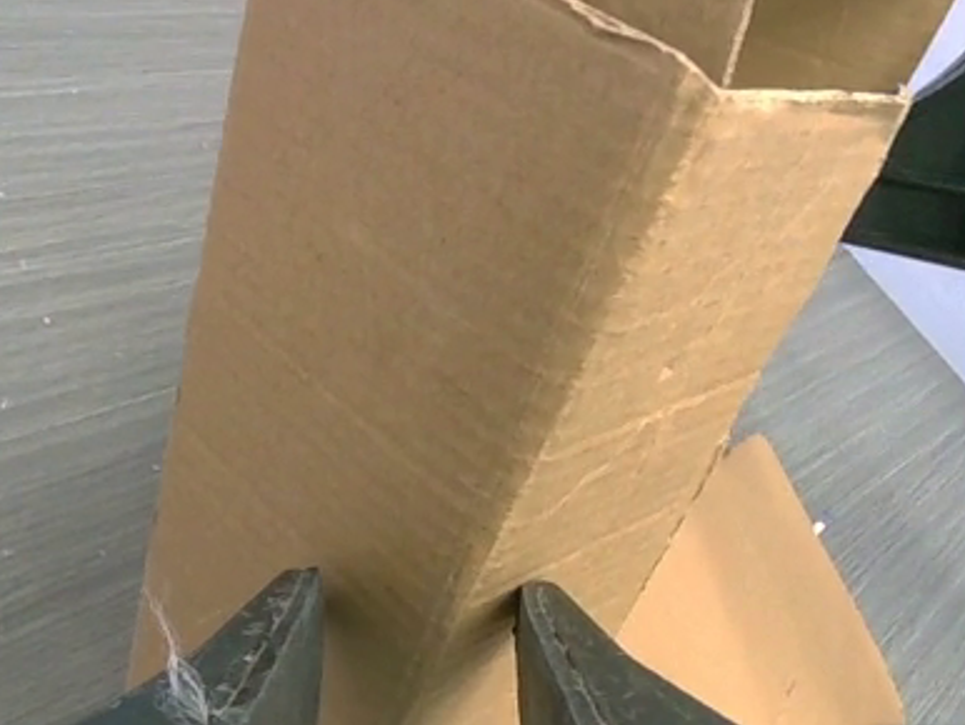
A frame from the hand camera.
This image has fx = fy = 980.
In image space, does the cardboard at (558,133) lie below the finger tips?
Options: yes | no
no
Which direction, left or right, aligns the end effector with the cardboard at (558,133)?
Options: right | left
right
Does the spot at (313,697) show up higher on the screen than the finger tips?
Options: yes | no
no
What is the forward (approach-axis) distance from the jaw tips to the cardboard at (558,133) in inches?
0.5 inches
